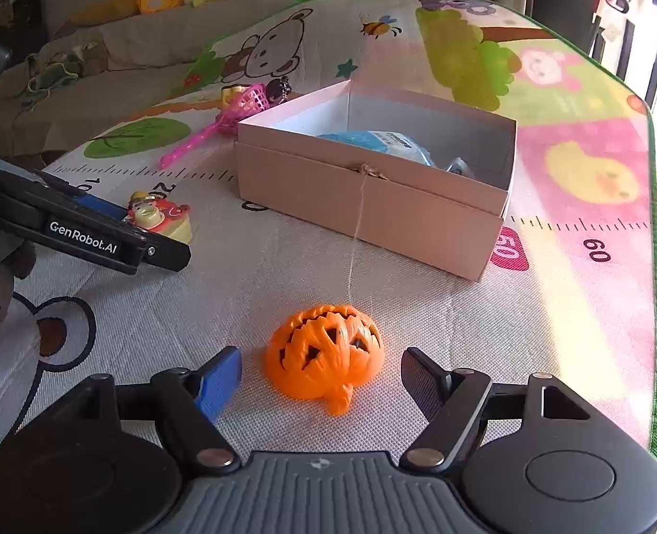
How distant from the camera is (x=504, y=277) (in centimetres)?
22.8

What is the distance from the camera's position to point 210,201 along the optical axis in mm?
283

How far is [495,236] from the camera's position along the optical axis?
0.627 ft

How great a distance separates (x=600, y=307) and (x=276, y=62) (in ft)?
2.44

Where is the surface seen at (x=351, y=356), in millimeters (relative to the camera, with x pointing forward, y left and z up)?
(151, -10, -39)

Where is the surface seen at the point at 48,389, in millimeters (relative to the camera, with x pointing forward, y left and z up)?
(141, 152, -67)

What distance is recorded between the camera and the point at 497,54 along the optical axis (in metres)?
0.44

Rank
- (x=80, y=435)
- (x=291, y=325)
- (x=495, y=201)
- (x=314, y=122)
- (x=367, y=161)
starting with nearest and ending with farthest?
(x=80, y=435), (x=291, y=325), (x=495, y=201), (x=367, y=161), (x=314, y=122)

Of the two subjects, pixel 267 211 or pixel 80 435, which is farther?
pixel 267 211

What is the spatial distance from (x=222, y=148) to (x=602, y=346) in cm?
39.7

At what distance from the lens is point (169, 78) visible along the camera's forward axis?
3.330 feet

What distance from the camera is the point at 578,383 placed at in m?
0.16

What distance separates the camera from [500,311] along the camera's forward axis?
8.04 inches

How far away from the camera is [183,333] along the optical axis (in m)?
0.18

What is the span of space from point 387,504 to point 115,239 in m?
0.15

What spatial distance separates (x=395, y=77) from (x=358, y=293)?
46.0 cm

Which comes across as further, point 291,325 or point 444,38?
point 444,38

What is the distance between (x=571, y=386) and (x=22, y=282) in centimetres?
37.8

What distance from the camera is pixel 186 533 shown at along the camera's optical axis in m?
0.04

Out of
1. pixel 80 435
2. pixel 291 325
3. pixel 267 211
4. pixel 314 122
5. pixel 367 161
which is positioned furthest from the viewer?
pixel 314 122

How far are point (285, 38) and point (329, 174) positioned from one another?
0.65 meters

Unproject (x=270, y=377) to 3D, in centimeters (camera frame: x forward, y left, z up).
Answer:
(15.7, 2.6, -5.1)
